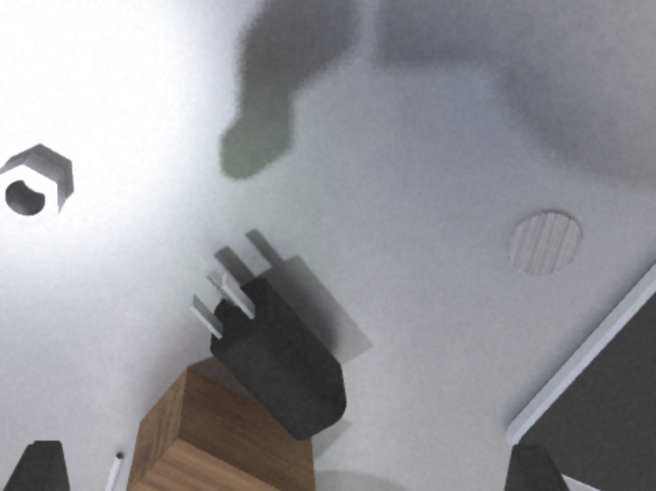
The sideways and vertical offset from the gripper's axis to the block is 2.1 cm left and 6.8 cm down.
The gripper, to aim squarely at the surface at 621,105, must move in the image up.
The gripper's remaining advance to be level with the surface at 621,105 is 10.1 cm.
The distance from the camera to the charger is 22.2 cm.
The left/right gap between the gripper fingers and the charger measures 0.4 cm left.
Distance from the claw tips to the surface at 479,263 is estimated at 12.0 cm.
The gripper's remaining advance to be level with the block is 6.1 cm.
